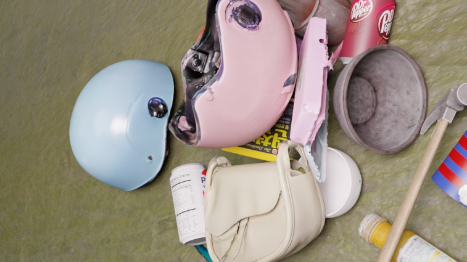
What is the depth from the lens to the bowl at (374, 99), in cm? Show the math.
Edge pixels: (380, 45), (380, 153)
Real size across the line of sight ≈ 14.9 cm
Size in pixels = 153 - 45 = 108 px
Focal length ≈ 570 px
Depth = focal length · real size / size in pixels = 570 · 14.9 / 108 = 78.6 cm
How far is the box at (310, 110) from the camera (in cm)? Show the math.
Edge pixels: (325, 19), (310, 168)
Real size across the line of sight ≈ 20.8 cm
Size in pixels = √((325 - 310)² + (168 - 19)²) = 150 px
Depth = focal length · real size / size in pixels = 570 · 20.8 / 150 = 79.0 cm
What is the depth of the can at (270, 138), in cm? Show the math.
Edge pixels: (222, 150), (293, 99)
Real size across the line of sight ≈ 13.9 cm
Size in pixels = √((293 - 222)² + (150 - 99)²) = 87 px
Depth = focal length · real size / size in pixels = 570 · 13.9 / 87 = 91.1 cm
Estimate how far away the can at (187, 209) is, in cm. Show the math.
Edge pixels: (188, 163), (187, 245)
Real size across the line of sight ≈ 14.5 cm
Size in pixels = √((188 - 187)² + (245 - 163)²) = 82 px
Depth = focal length · real size / size in pixels = 570 · 14.5 / 82 = 100.8 cm
